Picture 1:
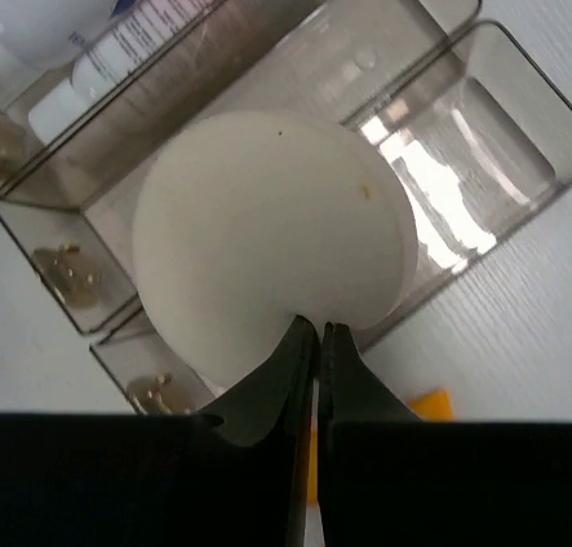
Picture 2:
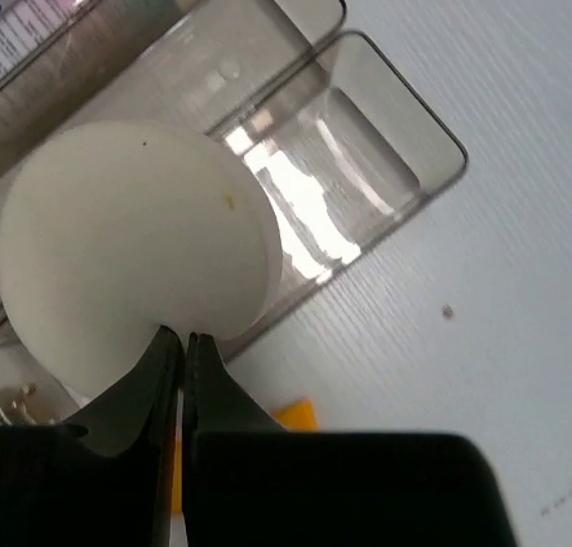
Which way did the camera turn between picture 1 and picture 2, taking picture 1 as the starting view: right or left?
Right

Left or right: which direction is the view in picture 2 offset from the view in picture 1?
Right

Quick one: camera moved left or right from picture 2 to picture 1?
Left

